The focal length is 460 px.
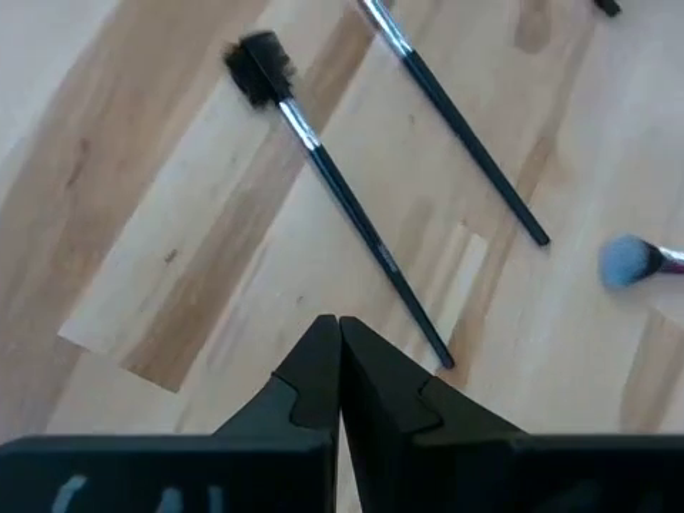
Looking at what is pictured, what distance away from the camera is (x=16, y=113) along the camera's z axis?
0.144 meters

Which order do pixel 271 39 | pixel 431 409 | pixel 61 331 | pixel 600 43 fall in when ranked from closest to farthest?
pixel 431 409 < pixel 61 331 < pixel 271 39 < pixel 600 43

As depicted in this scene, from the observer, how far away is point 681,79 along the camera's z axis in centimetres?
26.3

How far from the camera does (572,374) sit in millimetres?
214

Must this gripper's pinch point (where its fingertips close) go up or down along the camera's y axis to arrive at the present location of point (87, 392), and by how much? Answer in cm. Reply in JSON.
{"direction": "down", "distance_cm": 2.4}

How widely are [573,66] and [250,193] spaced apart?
0.176 meters

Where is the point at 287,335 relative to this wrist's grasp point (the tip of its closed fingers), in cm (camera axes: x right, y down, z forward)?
(-2.1, 0.9, 5.9)

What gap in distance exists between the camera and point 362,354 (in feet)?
0.275

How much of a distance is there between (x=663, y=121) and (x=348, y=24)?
0.177m

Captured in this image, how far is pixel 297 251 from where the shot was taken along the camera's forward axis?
0.174 m

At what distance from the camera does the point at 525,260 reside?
0.695 ft

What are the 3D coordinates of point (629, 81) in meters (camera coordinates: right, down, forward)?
(0.146, -0.089, 0.248)

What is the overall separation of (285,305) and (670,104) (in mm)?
233

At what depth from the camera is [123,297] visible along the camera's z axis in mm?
150

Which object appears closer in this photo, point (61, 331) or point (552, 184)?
point (61, 331)

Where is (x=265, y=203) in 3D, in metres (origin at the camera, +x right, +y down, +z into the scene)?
(-0.029, -0.020, 0.171)

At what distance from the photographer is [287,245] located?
0.567 ft

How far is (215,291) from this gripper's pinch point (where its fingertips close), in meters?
0.069

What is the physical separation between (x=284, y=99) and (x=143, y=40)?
0.180 feet

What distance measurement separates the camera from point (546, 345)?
21.1cm

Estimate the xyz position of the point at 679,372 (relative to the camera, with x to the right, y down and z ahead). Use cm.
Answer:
(16.3, 5.7, 23.8)

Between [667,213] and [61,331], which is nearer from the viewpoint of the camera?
[61,331]

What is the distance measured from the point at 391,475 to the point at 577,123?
0.718ft

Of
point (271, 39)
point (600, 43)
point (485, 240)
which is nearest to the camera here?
point (271, 39)

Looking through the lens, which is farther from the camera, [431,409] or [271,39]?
[271,39]

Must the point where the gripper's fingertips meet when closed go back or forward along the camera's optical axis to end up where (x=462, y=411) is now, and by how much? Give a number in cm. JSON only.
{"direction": "back", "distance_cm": 4.5}

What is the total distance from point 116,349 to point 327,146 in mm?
108
